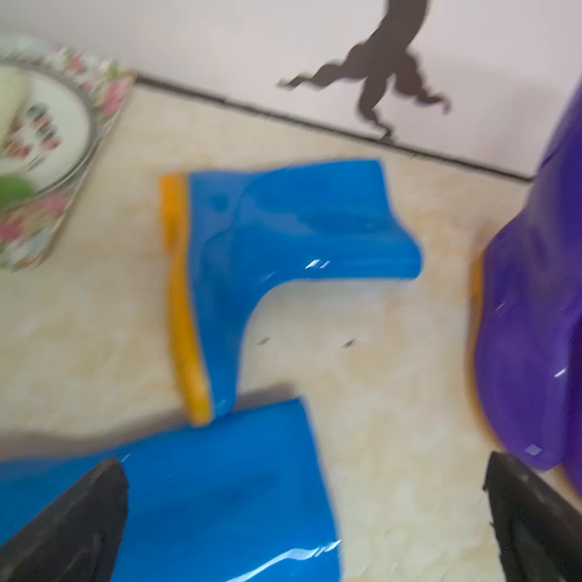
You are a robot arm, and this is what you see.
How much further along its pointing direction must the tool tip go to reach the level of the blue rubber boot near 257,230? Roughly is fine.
31 centimeters forward.
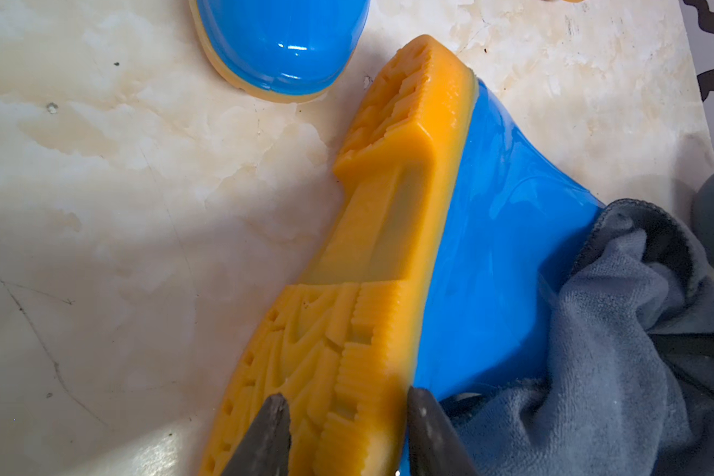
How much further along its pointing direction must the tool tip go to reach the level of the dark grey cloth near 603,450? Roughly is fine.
3 centimeters forward.
